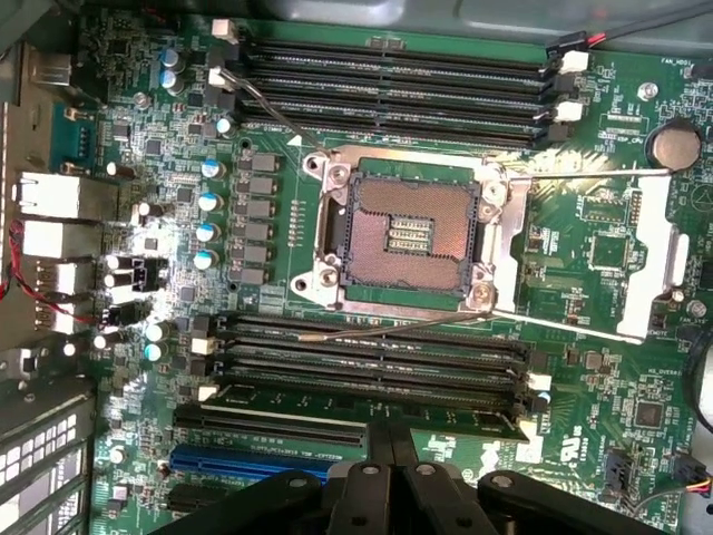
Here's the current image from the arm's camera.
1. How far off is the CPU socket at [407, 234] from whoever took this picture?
The CPU socket at [407, 234] sits about 202 millimeters away.
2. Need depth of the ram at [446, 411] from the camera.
The ram at [446, 411] sits about 194 millimeters away.
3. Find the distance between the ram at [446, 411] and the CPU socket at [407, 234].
81 millimeters or so.
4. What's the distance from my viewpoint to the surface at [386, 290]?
That's 204 millimeters.
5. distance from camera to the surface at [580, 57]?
Approximately 178 millimeters.
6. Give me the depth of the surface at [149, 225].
About 207 millimeters.
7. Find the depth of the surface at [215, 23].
181 millimeters from the camera.
